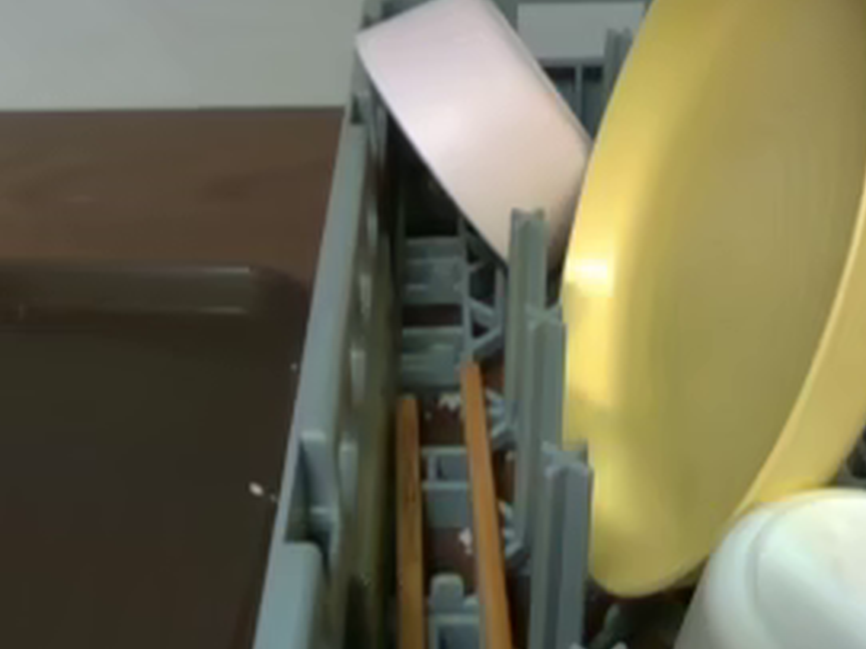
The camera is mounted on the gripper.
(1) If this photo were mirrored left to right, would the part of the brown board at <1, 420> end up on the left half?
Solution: no
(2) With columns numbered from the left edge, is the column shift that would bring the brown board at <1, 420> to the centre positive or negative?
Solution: positive
